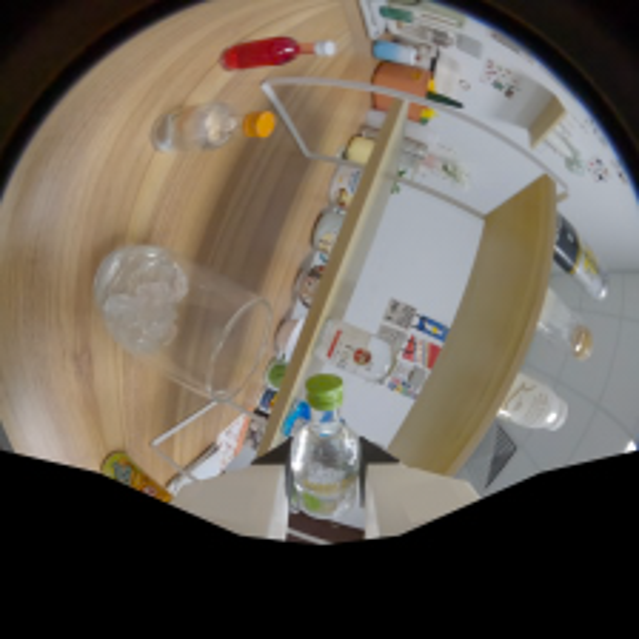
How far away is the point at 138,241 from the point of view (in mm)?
157

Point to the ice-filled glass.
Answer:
(178, 326)

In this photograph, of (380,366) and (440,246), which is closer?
(380,366)

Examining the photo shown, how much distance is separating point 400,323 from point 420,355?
0.32 meters

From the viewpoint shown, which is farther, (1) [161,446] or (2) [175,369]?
(1) [161,446]

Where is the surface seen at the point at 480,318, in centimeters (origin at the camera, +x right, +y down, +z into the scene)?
(18.8, -0.4, 24.8)

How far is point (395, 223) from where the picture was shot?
6.112ft

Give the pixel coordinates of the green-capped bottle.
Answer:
(323, 455)

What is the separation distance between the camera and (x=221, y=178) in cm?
21.8

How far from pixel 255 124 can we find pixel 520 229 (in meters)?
0.27

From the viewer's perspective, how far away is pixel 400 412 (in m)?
2.03

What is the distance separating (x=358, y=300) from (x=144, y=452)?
187.6cm

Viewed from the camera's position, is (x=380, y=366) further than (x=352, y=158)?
No

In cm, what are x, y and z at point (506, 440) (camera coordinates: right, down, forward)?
(163.2, 104.7, 150.9)

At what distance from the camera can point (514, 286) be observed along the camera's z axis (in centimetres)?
18.5

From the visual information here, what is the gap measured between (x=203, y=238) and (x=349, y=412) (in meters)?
2.12

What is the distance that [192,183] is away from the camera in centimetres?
18.5

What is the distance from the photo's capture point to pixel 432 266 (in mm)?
1844

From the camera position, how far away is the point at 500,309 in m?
0.20
